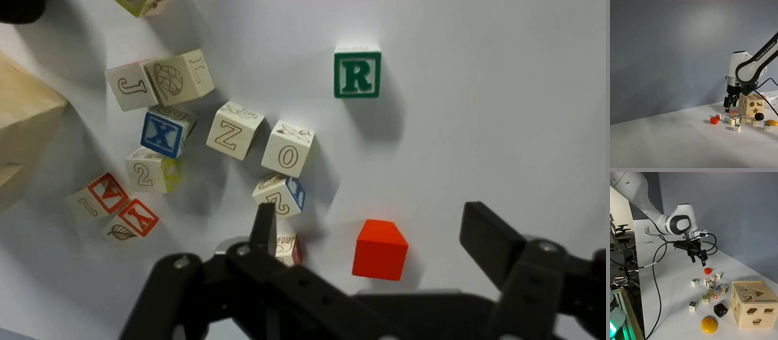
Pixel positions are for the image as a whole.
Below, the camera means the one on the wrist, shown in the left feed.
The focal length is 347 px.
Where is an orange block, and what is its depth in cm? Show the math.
Position in the image: (379, 252)
Edges: (377, 278), (385, 220)
Span in pixels = sqrt((385 - 377)^2 + (278 - 220)^2) = 59 px
Physical span: about 4.9 cm
Depth = focal length * physical span / span in pixels = 347 * 4.9 / 59 = 28.8 cm
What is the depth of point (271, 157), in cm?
26.0
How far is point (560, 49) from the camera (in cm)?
23.0
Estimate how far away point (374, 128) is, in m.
0.272
